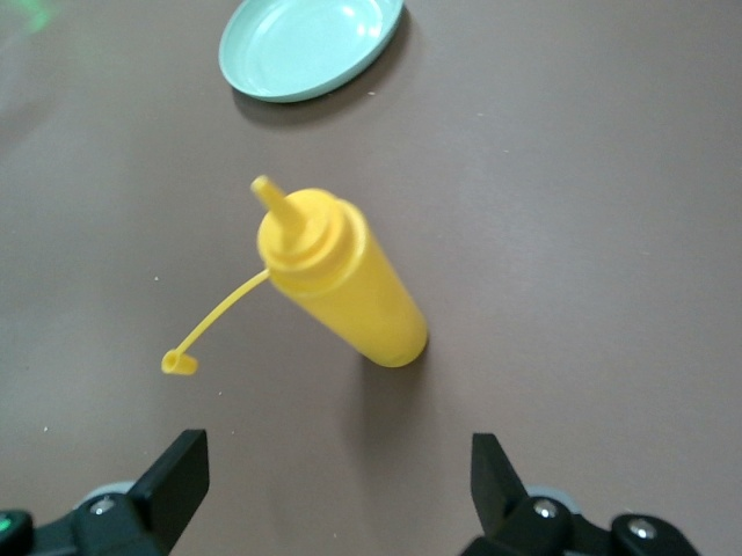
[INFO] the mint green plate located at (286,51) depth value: 18 inches
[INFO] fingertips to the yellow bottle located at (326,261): 3 inches
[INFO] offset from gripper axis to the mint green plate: 3 inches left, 10 inches up
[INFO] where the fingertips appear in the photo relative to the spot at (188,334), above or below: below
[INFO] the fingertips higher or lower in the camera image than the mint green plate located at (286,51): lower
